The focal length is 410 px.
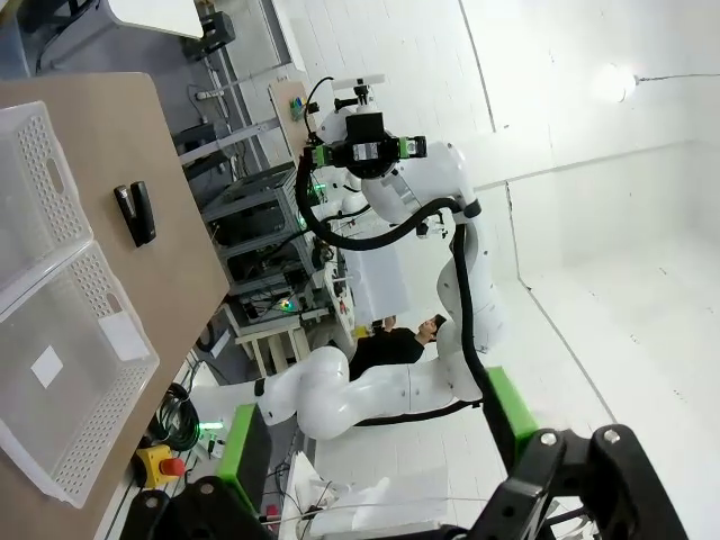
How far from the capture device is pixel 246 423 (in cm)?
12.2

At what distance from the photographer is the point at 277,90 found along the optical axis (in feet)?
7.02

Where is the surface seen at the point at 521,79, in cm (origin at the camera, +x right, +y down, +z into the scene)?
(143.4, -175.9, 317.3)

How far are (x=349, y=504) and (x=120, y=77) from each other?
124.6 centimetres

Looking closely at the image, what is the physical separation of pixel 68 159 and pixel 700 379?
336.5 centimetres

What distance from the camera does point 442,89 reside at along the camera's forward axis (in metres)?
3.31

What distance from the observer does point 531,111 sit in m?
3.31

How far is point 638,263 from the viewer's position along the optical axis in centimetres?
351.4

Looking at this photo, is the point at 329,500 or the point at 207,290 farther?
the point at 329,500

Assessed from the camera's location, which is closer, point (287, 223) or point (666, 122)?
point (287, 223)

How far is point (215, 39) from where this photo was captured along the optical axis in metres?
2.51

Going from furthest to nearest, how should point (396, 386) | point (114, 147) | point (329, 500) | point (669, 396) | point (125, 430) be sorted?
point (669, 396) → point (329, 500) → point (396, 386) → point (114, 147) → point (125, 430)

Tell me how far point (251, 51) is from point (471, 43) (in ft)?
6.34

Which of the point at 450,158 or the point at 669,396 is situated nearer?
the point at 450,158

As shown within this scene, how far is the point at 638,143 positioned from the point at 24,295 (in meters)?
4.52

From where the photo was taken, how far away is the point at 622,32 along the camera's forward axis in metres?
2.78

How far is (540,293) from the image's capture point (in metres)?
3.81

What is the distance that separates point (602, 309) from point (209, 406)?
3404mm

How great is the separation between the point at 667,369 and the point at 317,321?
2726 mm

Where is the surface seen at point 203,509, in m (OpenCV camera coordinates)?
(-0.039, 0.058, 0.085)

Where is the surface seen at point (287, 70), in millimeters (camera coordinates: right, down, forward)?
(-651, -1820, 3269)

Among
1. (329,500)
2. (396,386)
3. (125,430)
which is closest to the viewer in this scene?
(125,430)

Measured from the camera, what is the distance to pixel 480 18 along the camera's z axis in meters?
2.96
